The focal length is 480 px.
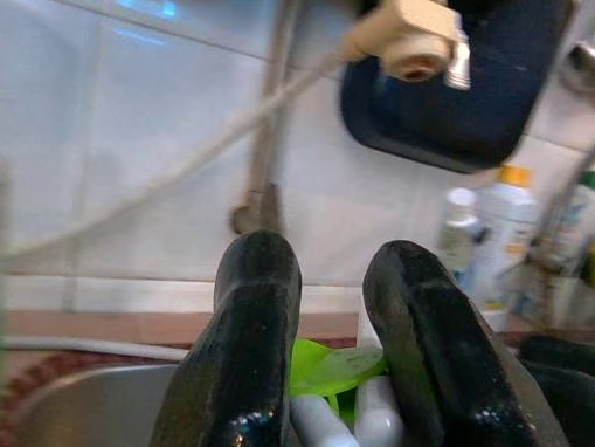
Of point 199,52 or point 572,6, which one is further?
point 572,6

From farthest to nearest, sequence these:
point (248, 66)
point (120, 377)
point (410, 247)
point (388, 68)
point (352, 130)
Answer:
point (352, 130), point (248, 66), point (120, 377), point (388, 68), point (410, 247)

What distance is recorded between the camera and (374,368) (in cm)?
8.8

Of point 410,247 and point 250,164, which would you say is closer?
point 410,247

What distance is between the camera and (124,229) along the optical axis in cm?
45.1

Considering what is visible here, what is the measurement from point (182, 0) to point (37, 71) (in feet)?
0.457

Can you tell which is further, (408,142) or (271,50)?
(408,142)

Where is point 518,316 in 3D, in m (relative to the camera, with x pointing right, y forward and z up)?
(0.353, 0.741, -0.148)

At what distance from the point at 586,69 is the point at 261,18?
1.485 feet

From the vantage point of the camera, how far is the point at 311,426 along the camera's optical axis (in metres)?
0.075

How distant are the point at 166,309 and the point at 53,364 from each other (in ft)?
0.440

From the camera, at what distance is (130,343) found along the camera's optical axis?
423 millimetres

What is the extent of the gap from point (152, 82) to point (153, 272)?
7.24 inches

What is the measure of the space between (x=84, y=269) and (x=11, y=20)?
21.8cm

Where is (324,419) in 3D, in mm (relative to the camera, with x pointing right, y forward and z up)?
(4, 75, -32)

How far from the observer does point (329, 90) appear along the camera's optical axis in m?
0.507

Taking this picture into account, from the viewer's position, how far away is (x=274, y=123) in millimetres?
468

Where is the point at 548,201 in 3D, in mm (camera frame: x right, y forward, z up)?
(388, 721, 34)

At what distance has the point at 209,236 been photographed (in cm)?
49.2

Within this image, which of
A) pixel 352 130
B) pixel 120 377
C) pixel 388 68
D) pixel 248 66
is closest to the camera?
pixel 388 68

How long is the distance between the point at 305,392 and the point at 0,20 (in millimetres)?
416

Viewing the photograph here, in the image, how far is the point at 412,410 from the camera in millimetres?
72

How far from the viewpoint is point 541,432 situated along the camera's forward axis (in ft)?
0.190
